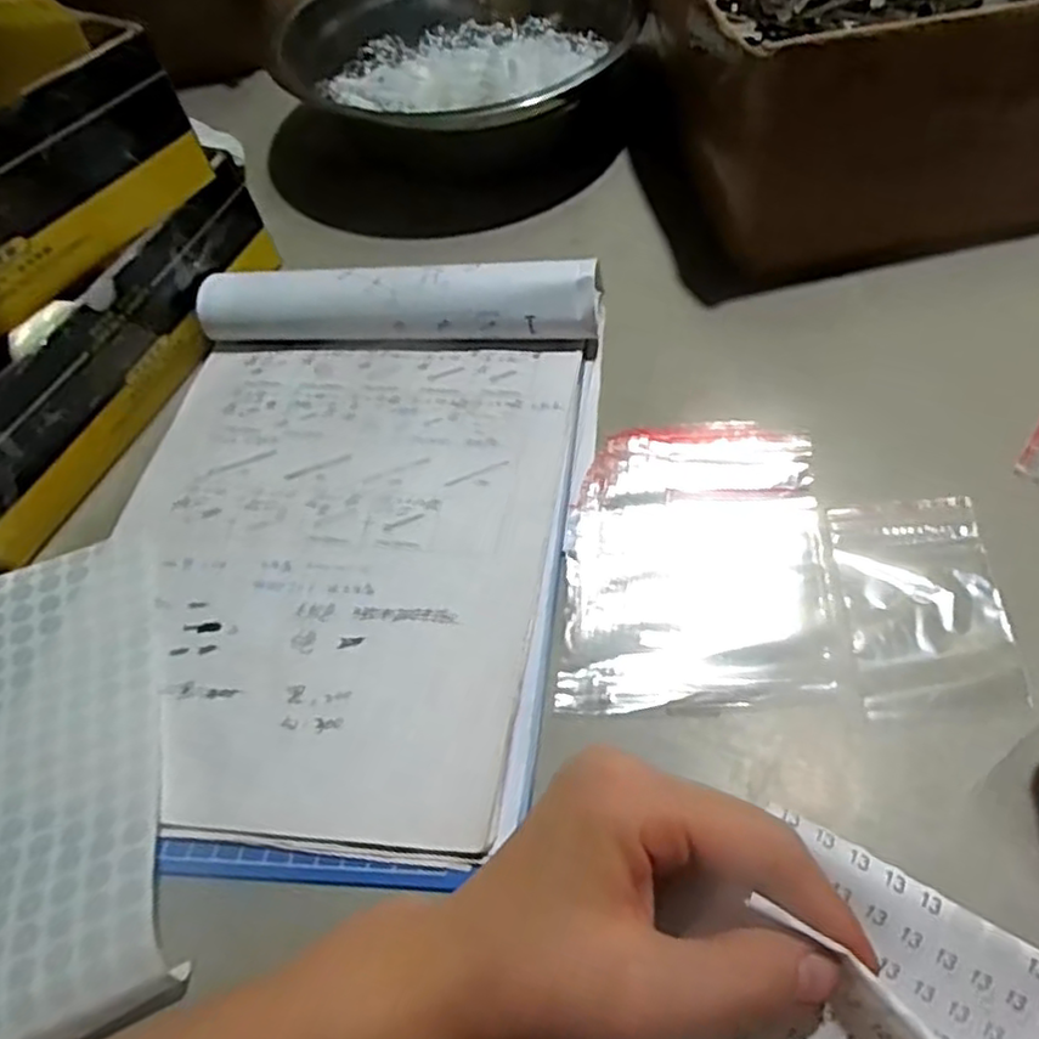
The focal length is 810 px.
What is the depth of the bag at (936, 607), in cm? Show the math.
Endpoints: (895, 501), (946, 706)
Physical size ≈ 9.1 cm
Size in pixels = √((946 - 895)² + (706 - 501)²) = 211 px
Distance from the camera = focal length · physical size / size in pixels = 810 · 9.1 / 211 = 34.9 cm
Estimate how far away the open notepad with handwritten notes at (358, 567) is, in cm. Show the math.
Endpoints: (358, 270), (358, 860)
Physical size ≈ 27.3 cm
Size in pixels = 860 - 270 = 590 px
Distance from the camera = focal length · physical size / size in pixels = 810 · 27.3 / 590 = 37.5 cm
